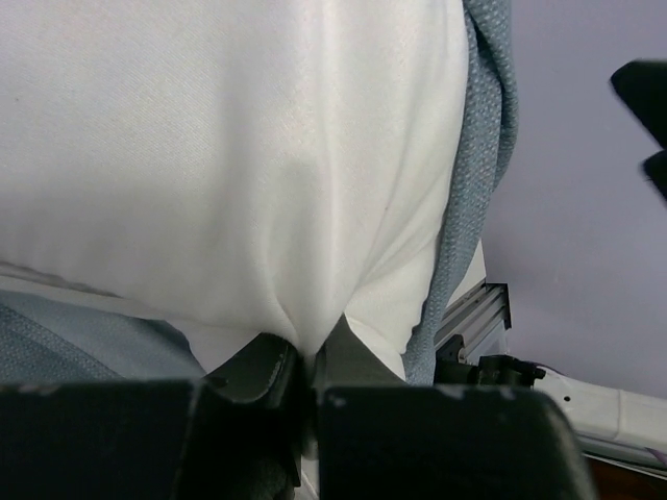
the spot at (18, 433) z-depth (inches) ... 1.2
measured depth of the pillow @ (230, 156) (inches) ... 4.4
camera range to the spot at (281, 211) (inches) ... 4.3
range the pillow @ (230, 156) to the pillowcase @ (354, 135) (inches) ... 1.4
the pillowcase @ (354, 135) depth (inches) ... 4.7
